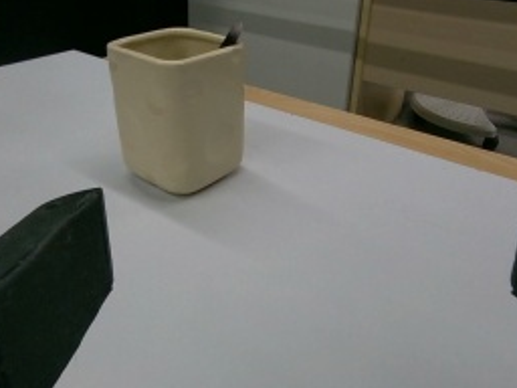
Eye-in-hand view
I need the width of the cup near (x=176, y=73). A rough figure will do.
The cup near (x=176, y=73) has a width of 10 centimetres.
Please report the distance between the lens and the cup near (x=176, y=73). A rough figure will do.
The cup near (x=176, y=73) is at a depth of 28 centimetres.
